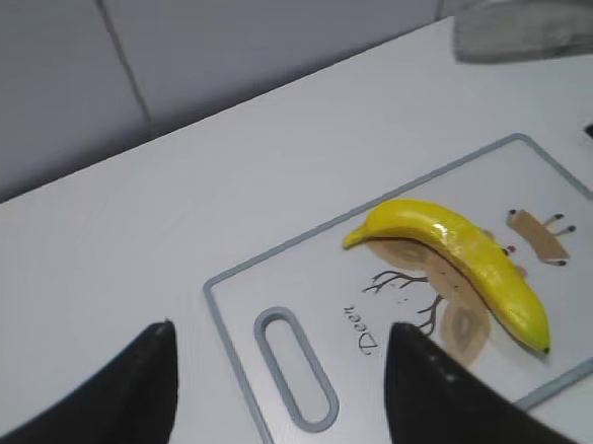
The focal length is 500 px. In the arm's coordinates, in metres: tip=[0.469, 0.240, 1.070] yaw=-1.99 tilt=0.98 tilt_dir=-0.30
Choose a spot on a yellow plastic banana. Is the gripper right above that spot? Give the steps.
Yellow plastic banana: pixel (429, 223)
Spot straight below the gripper: below the image
Error right in the image ≈ 0.091 m
Error up in the image ≈ 0.215 m
Image right, in the arm's axes = (cos(yaw), sin(yaw)) = (cos(-1.99), sin(-1.99)) = (-0.407, -0.913)
Image up, in the arm's axes = (-sin(yaw), cos(yaw)) = (0.913, -0.407)
Move = error right * image right + error up * image up = 0.091 * (-0.407, -0.913) + 0.215 * (0.913, -0.407) = (0.159, -0.171) m
Goal = tip + move = (0.469, 0.240) + (0.159, -0.171) = (0.628, 0.069) m
Length of the move = sqrt(0.159^2 + (-0.171)^2) = 0.233 m
Lined up (within 0.02 m)? 0.233 >= 0.02, so no
